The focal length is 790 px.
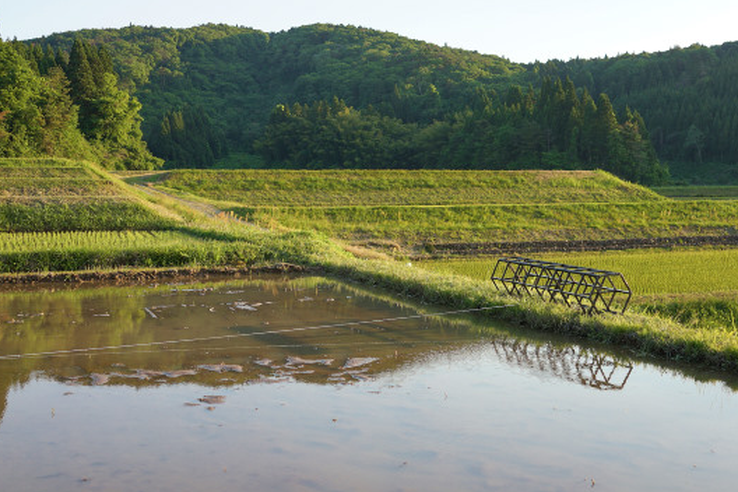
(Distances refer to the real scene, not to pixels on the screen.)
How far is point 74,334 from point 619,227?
24317 millimetres

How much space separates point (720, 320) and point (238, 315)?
26.4 ft

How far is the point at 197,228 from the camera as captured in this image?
23168 millimetres

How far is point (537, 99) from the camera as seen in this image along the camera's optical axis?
69.6m

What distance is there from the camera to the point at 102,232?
22.7 metres

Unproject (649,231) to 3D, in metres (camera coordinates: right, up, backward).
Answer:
(11.17, 0.58, -30.71)

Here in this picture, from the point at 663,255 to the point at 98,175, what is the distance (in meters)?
21.7

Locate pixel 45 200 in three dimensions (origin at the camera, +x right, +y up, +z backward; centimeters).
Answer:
(-1022, 145, -2551)

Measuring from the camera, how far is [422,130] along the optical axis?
76.2 meters

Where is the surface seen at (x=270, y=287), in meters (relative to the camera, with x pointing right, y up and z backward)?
(-1.97, -0.82, -15.93)

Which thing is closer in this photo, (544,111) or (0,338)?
(0,338)

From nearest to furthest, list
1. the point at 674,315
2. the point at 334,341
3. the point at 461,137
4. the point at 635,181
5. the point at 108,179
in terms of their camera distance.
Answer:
the point at 334,341, the point at 674,315, the point at 108,179, the point at 635,181, the point at 461,137

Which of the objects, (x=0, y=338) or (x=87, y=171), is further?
(x=87, y=171)

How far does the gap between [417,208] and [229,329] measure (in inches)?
802

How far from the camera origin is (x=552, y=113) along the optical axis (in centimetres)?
6501

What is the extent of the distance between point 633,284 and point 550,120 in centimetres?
4970

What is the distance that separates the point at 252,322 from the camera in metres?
12.3

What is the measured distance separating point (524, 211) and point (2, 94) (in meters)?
31.0

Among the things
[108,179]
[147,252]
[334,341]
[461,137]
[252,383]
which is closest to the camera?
[252,383]

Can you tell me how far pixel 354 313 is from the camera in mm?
12985

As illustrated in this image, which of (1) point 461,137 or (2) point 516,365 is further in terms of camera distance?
(1) point 461,137

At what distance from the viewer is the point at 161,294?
15.1m

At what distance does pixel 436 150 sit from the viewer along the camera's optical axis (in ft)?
243
